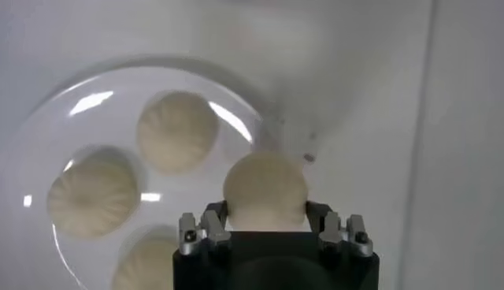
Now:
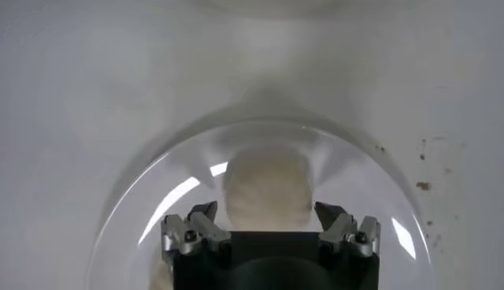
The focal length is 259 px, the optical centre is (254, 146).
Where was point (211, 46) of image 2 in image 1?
[158, 33]
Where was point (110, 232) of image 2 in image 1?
[35, 141]
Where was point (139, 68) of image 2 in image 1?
[99, 30]
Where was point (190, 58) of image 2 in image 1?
[140, 36]
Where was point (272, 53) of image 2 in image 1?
[201, 53]
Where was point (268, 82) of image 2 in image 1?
[192, 72]
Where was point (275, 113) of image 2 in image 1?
[190, 95]
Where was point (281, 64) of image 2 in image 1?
[205, 63]
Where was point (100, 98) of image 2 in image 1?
[60, 41]
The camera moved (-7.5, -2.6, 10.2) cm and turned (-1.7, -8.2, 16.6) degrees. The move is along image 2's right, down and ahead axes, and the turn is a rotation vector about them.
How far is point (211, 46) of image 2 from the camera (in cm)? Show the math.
Same point in image 1: (158, 33)
Lens distortion: small
Corrected for the turn = (158, 33) rotated by (1.7, 8.2, -16.6) degrees = (169, 56)
Disparity in x = 169 - 211 = -42 px
Pixels from centre = 169 - 254 = -85 px
Depth = (focal length × move right - pixels from centre × move ahead) / disparity = (259 × (-7.5) - (-85) × 10.2) / (-42) = (-1942.5 - (-867)) / (-42) = -1075.5 / (-42) = 25.6 cm
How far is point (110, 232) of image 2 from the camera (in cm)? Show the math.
Same point in image 1: (35, 141)
Lens distortion: small
Corrected for the turn = (35, 141) rotated by (1.7, 8.2, -16.6) degrees = (98, 186)
Disparity in y = 186 - 232 = -46 px
Pixels from centre = 186 - 146 = 40 px
Depth = (focal length × move down - pixels from centre × move ahead) / disparity = (259 × (-2.6) - 40 × 10.2) / (-46) = (-673.4 - 408) / (-46) = -1081.4 / (-46) = 23.5 cm
